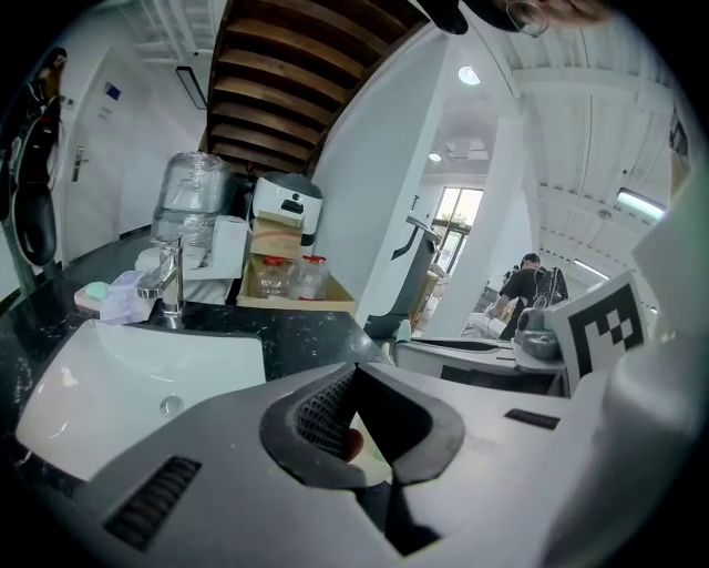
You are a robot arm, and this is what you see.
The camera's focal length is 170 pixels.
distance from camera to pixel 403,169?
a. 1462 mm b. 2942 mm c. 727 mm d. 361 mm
c.
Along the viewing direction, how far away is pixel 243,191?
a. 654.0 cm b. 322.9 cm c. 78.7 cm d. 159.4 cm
d.
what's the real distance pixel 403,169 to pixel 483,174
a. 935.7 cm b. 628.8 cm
b.
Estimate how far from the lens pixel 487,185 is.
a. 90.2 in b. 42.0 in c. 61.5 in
b.
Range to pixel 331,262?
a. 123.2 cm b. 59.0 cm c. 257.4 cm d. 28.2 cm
a.
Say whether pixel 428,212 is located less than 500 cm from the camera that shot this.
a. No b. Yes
a.
